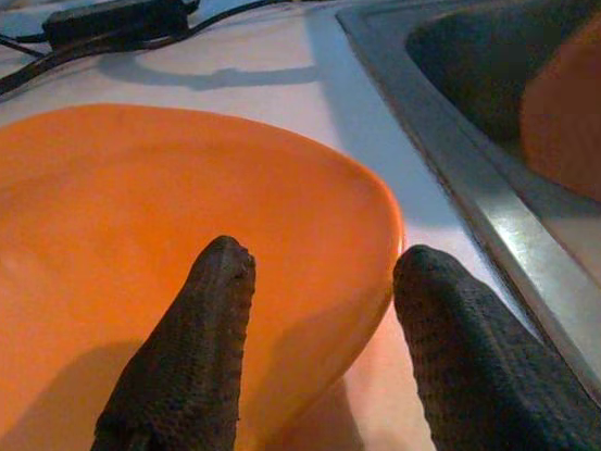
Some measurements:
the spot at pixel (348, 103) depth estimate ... 25.4 cm.
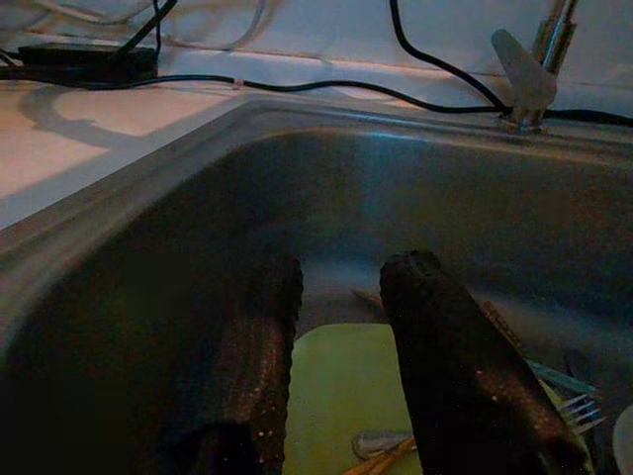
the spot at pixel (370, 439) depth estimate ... 27.0 cm.
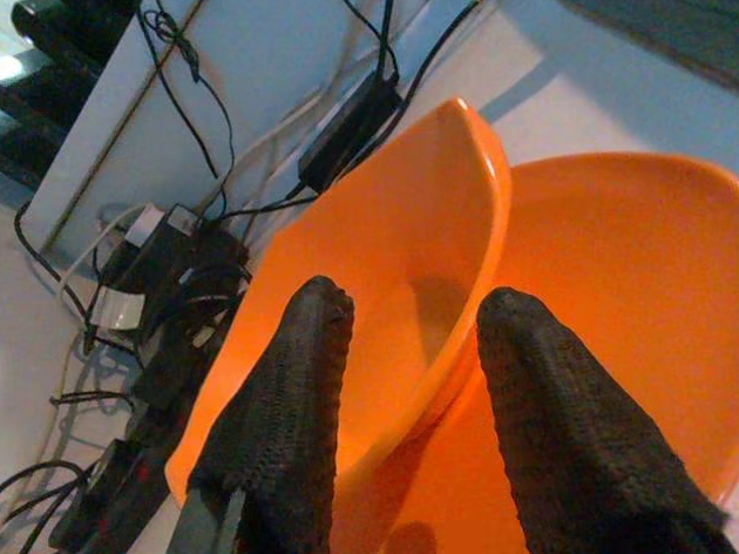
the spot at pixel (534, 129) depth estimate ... 26.1 cm.
